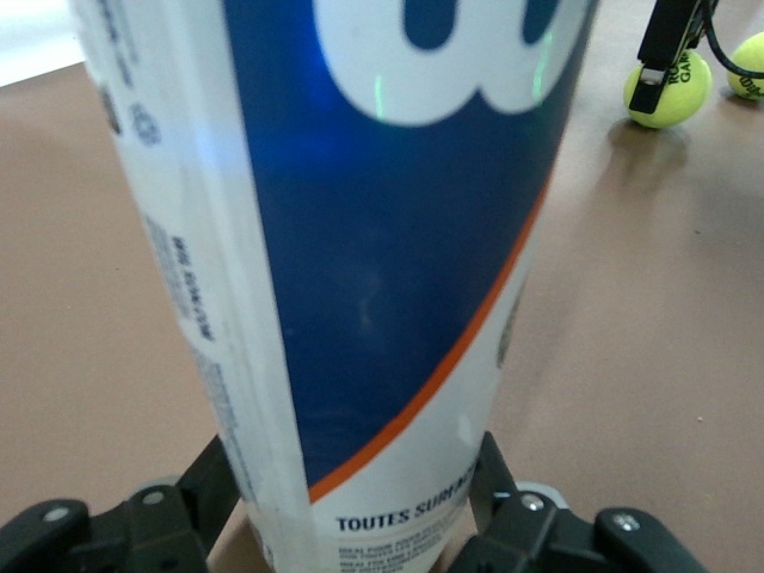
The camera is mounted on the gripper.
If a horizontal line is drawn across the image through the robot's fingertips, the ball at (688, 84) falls above it.
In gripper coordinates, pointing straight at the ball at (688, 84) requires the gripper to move up.
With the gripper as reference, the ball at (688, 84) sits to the right.
